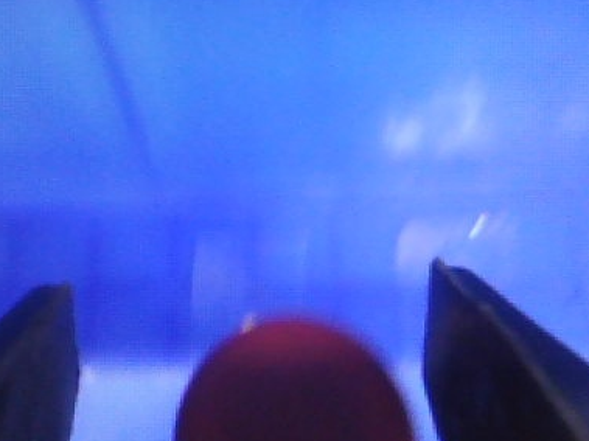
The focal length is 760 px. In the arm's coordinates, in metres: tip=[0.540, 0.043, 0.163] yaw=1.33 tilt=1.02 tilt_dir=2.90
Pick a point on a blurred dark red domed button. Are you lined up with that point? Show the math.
Blurred dark red domed button: at (297, 418)
Spot straight below the gripper: (254, 367)
Error right in the picture ~ 0.007 m
Error up in the picture ~ -0.008 m
Picture right, in the arm's axes = (cos(yaw), sin(yaw)) = (cos(1.33), sin(1.33)) = (0.238, 0.971)
Picture up, in the arm's axes = (-sin(yaw), cos(yaw)) = (-0.971, 0.238)
Move = error right * picture right + error up * picture up = 0.007 * (0.238, 0.971) + (-0.008) * (-0.971, 0.238) = (0.009, 0.005) m
Target = tip + move = (0.540, 0.043) + (0.009, 0.005) = (0.549, 0.048) m
Distance to move = sqrt(0.009**2 + 0.005**2) = 0.010 m
Lined up (within 0.02 m)? 0.010 < 0.02, so yes
